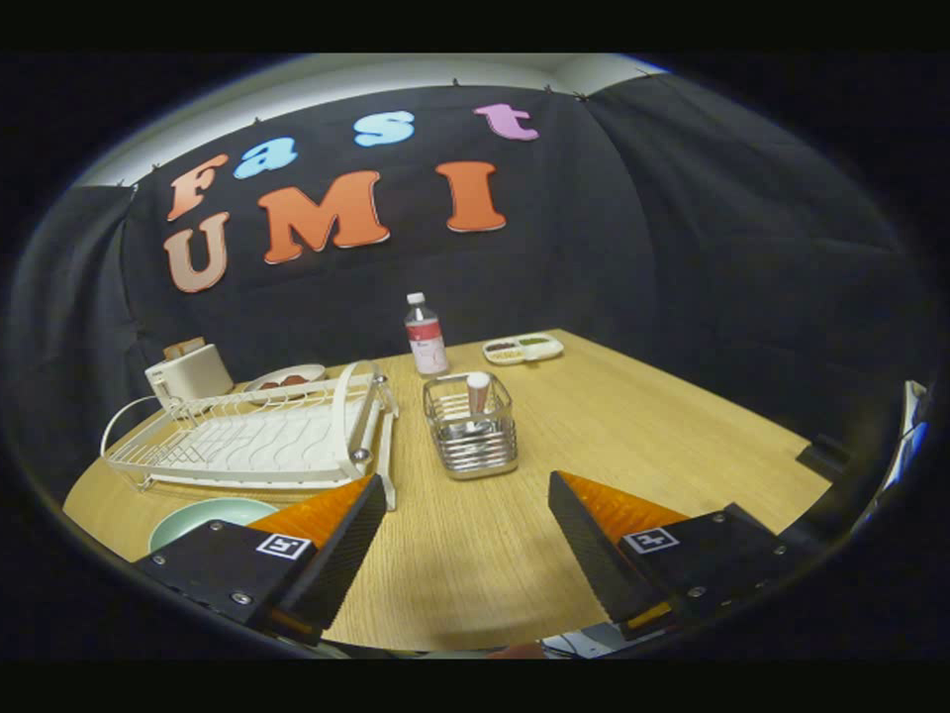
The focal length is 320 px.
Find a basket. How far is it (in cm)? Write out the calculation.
Location: (471, 426)
Endpoints: (430, 430), (512, 419)
Span in the image = √((512 - 430)² + (430 - 419)²) = 83 px
True span ≈ 7.6 cm
Distance = focal length × true span / span in the image = 320 × 7.6 / 83 = 29.3 cm
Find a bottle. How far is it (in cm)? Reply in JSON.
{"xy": [426, 334], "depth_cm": 56.5}
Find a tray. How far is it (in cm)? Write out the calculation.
Location: (522, 348)
Endpoints: (483, 354), (562, 344)
Span in the image = √((562 - 483)² + (354 - 344)²) = 80 px
True span ≈ 16.5 cm
Distance = focal length × true span / span in the image = 320 × 16.5 / 80 = 66.0 cm
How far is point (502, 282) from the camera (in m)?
0.804
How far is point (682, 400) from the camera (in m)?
0.345
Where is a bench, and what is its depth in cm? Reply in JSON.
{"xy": [655, 436], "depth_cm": 29.2}
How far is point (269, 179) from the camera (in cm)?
62.8
